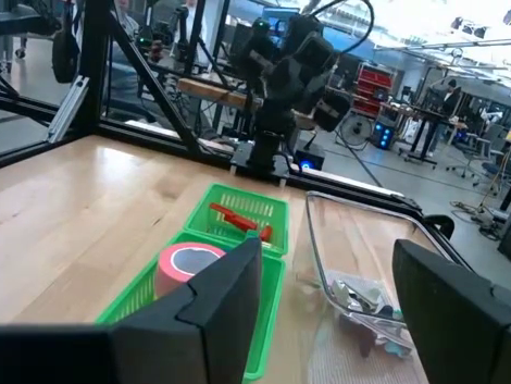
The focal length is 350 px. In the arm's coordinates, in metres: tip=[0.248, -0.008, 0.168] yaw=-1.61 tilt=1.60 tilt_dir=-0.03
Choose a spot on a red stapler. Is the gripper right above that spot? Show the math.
Red stapler: at (236, 221)
Going straight down, the gripper lands: below the picture
Offset right in the picture ≈ -0.057 m
Offset up in the picture ≈ 0.350 m
Picture right, in the arm's axes = (cos(yaw), sin(yaw)) = (cos(-1.61), sin(-1.61)) = (-0.039, -0.999)
Picture up, in the arm's axes = (-sin(yaw), cos(yaw)) = (0.999, -0.039)
Move = offset right × picture right + offset up × picture up = -0.057 × (-0.039, -0.999) + 0.350 × (0.999, -0.039) = (0.352, 0.043) m
New position = tip + move = (0.248, -0.008) + (0.352, 0.043) = (0.600, 0.035) m
Length of the move = √(0.352² + 0.043²) = 0.355 m
Lined up (within 0.02 m)? 0.355 ≥ 0.02, so no
